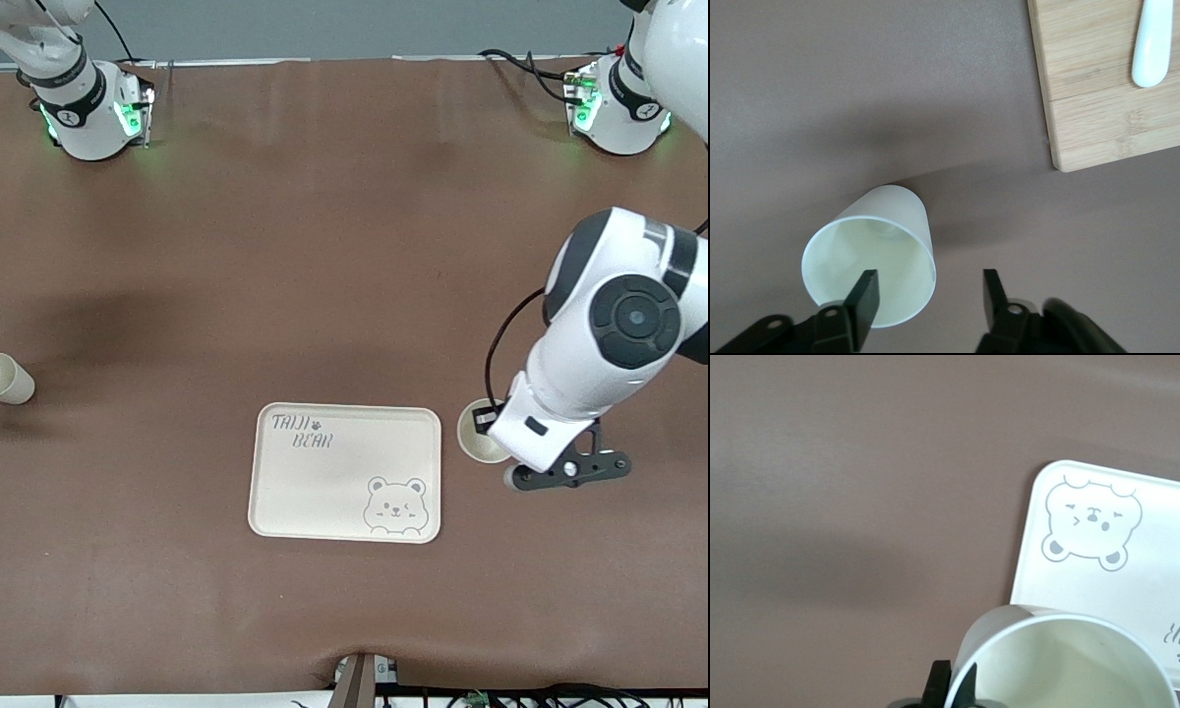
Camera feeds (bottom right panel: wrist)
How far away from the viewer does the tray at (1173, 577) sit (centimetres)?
39 cm

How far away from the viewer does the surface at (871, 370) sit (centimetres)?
39 cm

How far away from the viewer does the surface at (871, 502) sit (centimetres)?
40 cm

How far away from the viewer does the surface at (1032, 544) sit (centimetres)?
39 cm

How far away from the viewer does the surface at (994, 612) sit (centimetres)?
20 cm

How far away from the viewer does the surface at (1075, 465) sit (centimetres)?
38 cm

